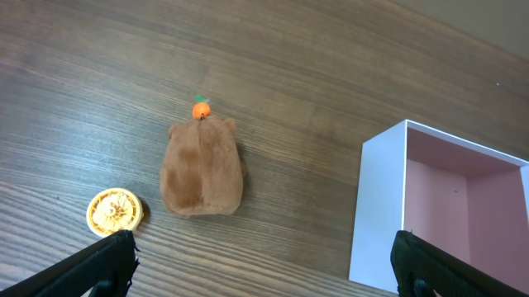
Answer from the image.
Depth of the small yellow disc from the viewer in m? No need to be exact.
0.27 m

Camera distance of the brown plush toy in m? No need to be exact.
0.25 m

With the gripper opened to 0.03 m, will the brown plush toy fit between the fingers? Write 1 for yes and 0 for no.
0

